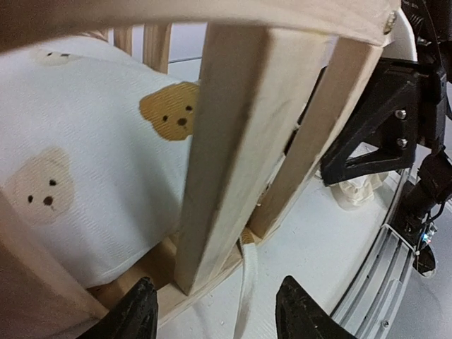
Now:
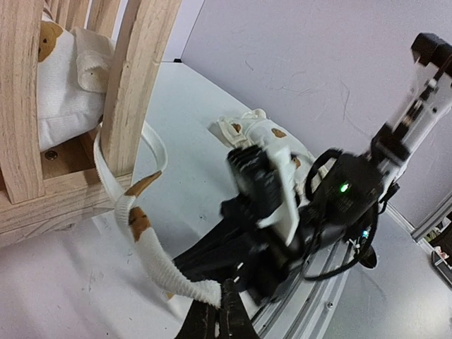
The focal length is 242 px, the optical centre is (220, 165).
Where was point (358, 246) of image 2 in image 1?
[418, 253]
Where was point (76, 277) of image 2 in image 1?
hidden
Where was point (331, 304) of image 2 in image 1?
[387, 322]
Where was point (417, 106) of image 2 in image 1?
moved
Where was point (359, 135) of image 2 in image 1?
hidden
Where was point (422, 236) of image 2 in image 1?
out of view
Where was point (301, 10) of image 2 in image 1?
out of view
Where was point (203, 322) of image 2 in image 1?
on the gripper
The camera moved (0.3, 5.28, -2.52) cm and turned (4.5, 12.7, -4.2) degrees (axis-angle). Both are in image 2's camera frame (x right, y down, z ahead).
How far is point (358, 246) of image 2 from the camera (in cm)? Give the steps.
Same point in image 1: (418, 253)
Lens distortion: too large to triangulate
Depth by eye: about 39.0 cm
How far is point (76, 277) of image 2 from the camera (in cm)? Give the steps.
Same point in image 1: hidden, so can't triangulate
Depth by eye: about 20.1 cm
